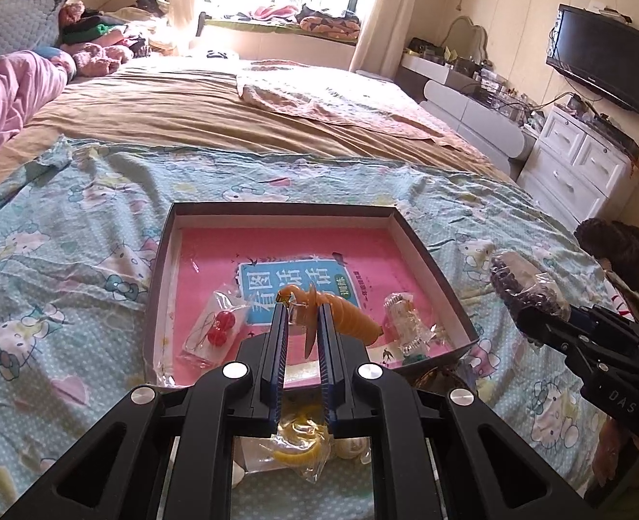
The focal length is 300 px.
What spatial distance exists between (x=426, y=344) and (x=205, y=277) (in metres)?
0.24

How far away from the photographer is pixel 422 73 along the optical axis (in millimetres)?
2043

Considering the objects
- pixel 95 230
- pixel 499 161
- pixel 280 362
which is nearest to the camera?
pixel 280 362

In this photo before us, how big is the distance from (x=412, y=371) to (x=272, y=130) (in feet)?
1.90

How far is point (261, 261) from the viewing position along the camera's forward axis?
0.33m

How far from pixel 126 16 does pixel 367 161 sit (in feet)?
7.35

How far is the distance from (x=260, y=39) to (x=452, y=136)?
2161 millimetres

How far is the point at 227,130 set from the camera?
58.1 cm

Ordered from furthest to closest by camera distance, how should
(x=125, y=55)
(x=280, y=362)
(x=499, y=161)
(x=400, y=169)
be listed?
(x=499, y=161) > (x=125, y=55) > (x=400, y=169) > (x=280, y=362)

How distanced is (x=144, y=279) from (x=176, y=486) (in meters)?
0.27

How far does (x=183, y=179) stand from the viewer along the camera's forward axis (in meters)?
0.42

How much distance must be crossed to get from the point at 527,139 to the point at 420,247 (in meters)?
1.47

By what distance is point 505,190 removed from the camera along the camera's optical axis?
0.67 metres

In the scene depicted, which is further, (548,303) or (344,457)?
(344,457)

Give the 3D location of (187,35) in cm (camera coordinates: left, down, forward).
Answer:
(102.6, -177.5, 169.7)

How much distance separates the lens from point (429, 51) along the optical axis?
2.19 m

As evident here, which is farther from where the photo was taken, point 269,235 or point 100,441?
point 269,235

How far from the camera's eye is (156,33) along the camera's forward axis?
143.4 centimetres

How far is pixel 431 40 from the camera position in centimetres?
222.4

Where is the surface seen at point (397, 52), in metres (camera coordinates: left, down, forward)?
(-0.767, -1.923, 2.232)

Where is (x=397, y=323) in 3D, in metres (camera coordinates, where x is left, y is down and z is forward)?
(-0.079, 0.065, 0.290)

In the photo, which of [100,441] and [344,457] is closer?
[100,441]

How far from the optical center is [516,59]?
4.786 feet
